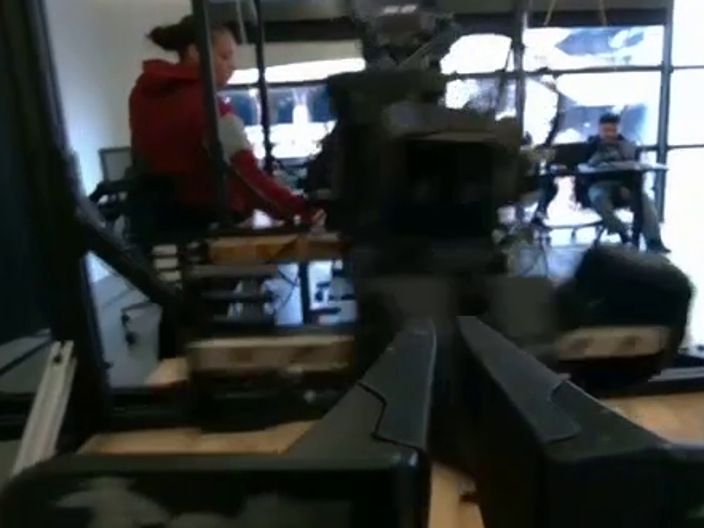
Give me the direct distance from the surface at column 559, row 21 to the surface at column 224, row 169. 3516 millimetres
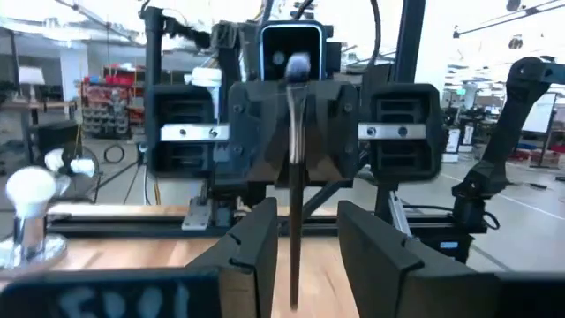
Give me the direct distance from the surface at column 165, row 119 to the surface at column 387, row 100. 147 millimetres
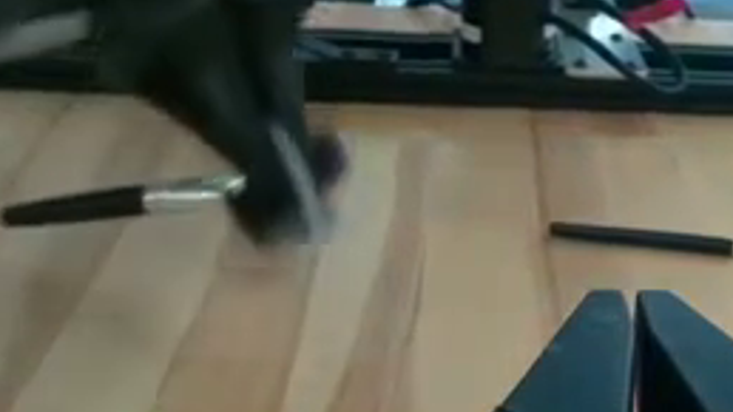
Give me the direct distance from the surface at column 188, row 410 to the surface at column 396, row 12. 403 millimetres
